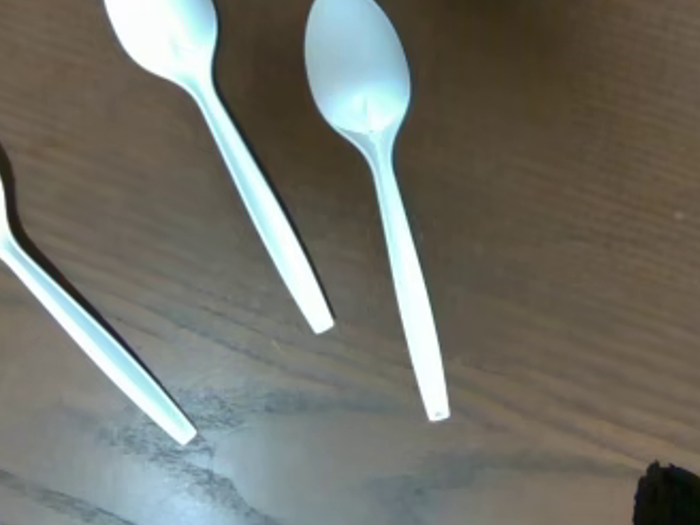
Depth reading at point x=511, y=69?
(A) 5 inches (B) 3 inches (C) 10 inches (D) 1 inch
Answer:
(C) 10 inches
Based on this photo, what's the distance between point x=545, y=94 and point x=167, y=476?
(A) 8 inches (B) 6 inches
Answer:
(A) 8 inches
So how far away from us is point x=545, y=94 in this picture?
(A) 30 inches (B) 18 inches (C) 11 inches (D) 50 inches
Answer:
(C) 11 inches
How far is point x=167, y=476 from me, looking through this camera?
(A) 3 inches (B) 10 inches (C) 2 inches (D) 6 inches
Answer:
(B) 10 inches
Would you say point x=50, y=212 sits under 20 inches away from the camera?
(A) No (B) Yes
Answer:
(B) Yes
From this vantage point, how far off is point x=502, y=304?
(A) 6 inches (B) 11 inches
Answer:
(B) 11 inches
